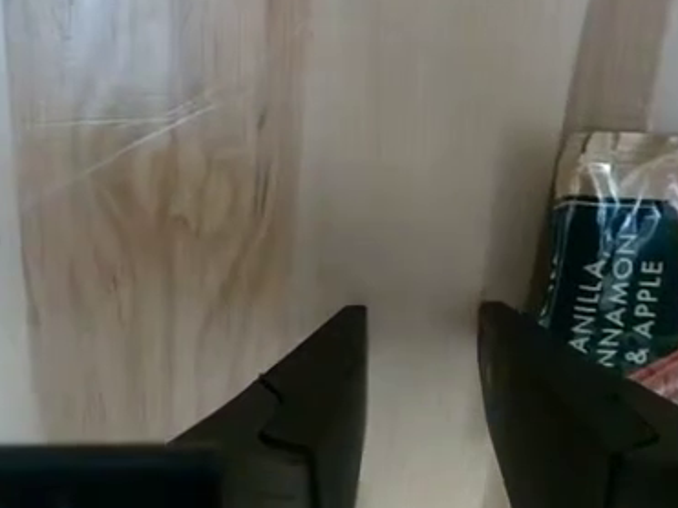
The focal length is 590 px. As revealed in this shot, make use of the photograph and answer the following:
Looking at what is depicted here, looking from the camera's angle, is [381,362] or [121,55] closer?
[121,55]

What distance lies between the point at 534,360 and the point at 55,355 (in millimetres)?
86

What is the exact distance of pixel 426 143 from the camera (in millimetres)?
101

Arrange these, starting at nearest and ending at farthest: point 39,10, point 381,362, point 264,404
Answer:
point 264,404 → point 39,10 → point 381,362

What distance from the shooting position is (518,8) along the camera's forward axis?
0.093m

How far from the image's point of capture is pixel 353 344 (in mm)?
89

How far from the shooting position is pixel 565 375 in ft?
0.245

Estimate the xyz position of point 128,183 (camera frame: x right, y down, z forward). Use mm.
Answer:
(-35, -12, 102)

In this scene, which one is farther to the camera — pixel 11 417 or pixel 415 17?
pixel 11 417

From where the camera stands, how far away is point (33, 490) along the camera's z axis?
3.6cm

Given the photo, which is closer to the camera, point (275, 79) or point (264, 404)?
point (264, 404)

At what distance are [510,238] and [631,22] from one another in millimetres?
42

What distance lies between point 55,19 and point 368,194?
57 mm

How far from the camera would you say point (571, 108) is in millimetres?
99

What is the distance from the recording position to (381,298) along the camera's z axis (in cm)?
11.1

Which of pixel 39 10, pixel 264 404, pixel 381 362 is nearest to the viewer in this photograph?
pixel 264 404

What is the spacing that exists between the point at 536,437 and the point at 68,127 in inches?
3.38

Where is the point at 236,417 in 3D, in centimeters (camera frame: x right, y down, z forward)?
(-1.1, 1.8, 6.7)

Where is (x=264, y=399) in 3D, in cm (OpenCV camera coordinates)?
(-0.9, 1.7, 7.1)

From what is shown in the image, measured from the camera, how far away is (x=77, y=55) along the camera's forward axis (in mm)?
94

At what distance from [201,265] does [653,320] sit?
84mm

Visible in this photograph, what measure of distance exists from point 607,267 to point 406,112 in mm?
46

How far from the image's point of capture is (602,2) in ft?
0.305
